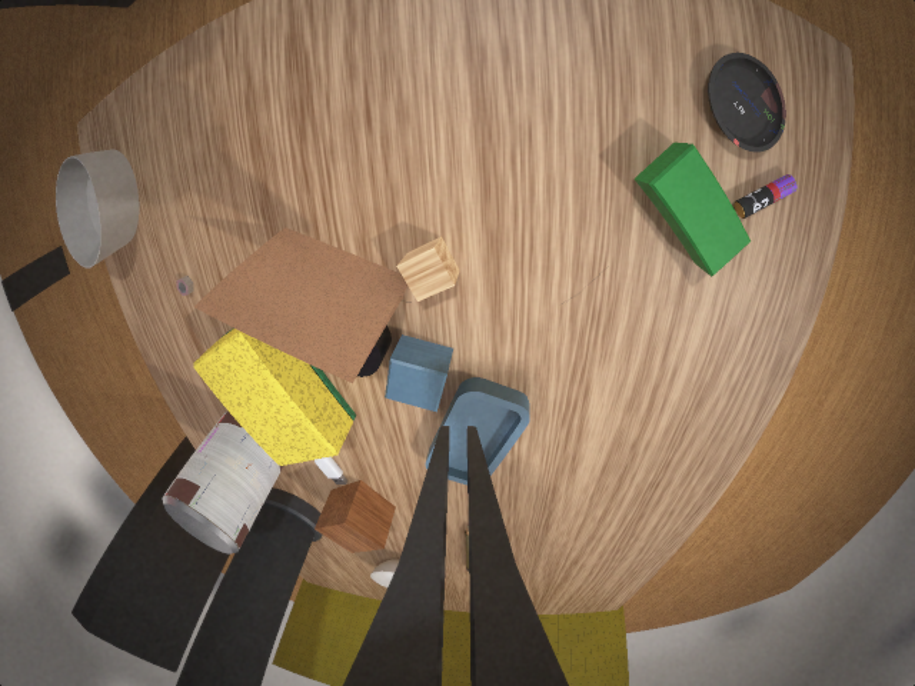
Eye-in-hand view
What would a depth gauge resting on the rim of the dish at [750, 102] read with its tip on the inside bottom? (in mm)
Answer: 6 millimetres.
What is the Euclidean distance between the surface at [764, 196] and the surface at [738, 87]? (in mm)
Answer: 59 millimetres.
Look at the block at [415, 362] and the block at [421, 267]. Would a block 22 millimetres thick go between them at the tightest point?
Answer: Yes.
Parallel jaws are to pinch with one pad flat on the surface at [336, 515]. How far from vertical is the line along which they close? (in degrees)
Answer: 90 deg.
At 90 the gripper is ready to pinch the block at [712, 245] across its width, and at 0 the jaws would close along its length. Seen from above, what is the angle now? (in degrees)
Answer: 41 deg.
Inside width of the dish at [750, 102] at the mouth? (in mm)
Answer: 48 millimetres.
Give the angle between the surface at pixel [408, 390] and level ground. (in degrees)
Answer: 0 deg.
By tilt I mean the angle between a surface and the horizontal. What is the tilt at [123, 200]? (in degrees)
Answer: 85 deg.
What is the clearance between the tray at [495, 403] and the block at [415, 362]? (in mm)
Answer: 9 millimetres.
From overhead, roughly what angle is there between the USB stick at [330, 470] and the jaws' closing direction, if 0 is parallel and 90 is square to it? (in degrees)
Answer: 70 deg.
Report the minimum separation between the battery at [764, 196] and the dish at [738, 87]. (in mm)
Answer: 19 millimetres.
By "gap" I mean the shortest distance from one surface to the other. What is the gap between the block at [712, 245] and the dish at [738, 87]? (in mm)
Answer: 25 millimetres.
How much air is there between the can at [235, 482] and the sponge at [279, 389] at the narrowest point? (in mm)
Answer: 23 millimetres.
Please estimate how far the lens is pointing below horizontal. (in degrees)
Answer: 57 deg.
